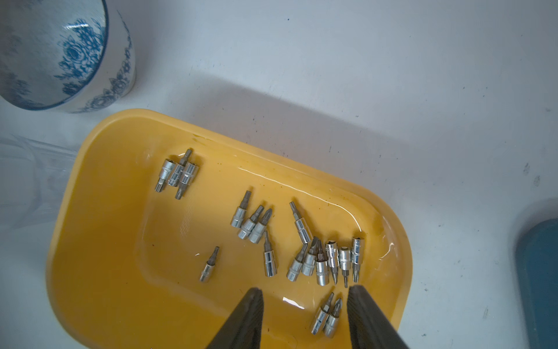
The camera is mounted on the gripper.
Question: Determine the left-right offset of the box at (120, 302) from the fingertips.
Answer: Roughly 15.5 centimeters left for the box at (120, 302).

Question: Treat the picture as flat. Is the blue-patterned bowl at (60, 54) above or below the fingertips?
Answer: In the picture, the blue-patterned bowl at (60, 54) is above the fingertips.

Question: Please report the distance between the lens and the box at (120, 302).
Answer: Roughly 17.5 centimeters.

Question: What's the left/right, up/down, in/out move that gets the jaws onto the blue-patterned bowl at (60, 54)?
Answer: The move is 23.2 centimeters left, 10.5 centimeters up and 16.2 centimeters forward.

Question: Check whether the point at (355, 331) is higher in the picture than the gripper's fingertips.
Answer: No.

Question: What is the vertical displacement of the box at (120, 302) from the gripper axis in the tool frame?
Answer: It's 8.3 centimeters down.

